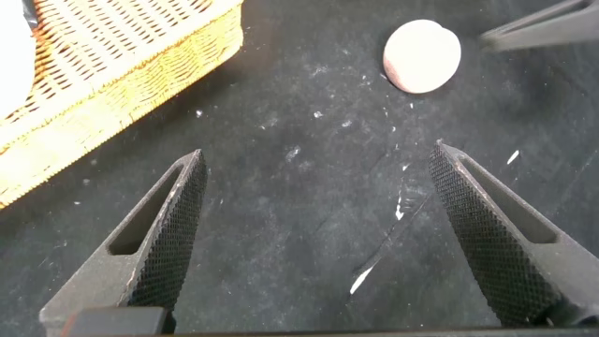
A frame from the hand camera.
[INFO] the pale mauve ball at (423, 51) aperture needed (centimeters): 7
[INFO] the pale mauve ball at (423, 51) depth value (centimeters): 28
